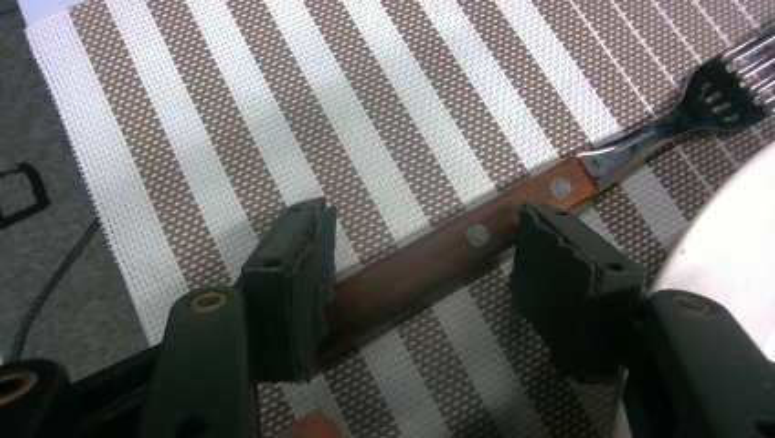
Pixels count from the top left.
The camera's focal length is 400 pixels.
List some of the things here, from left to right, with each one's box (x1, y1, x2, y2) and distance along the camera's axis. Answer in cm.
1. striped placemat: [27, 0, 775, 436], 11.8 cm
2. white plate: [651, 142, 775, 361], 8.0 cm

